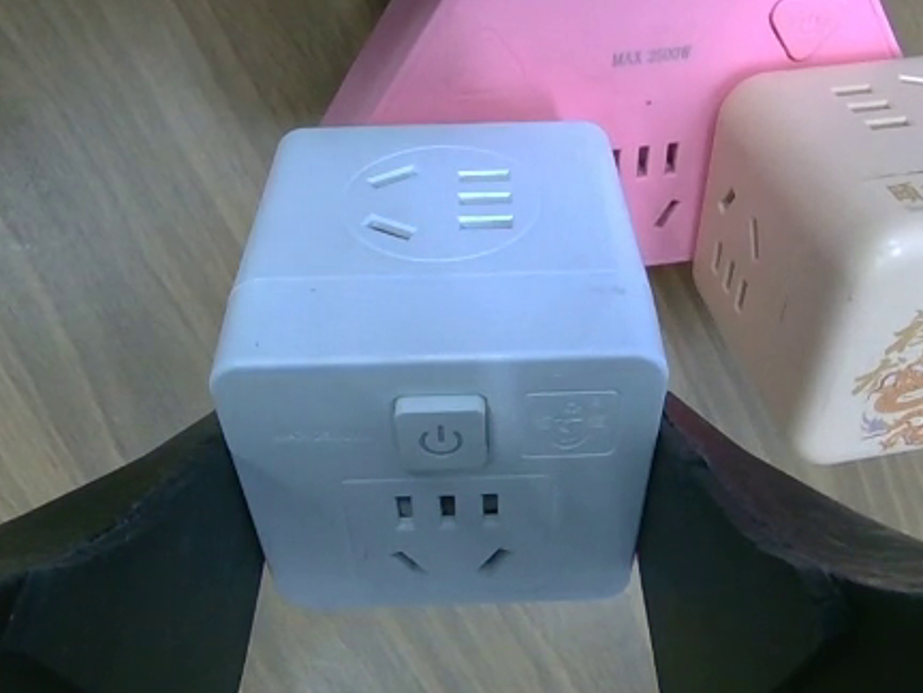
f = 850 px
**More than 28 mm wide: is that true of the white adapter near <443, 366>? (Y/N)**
Y.

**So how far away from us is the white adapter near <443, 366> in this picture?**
103 mm.

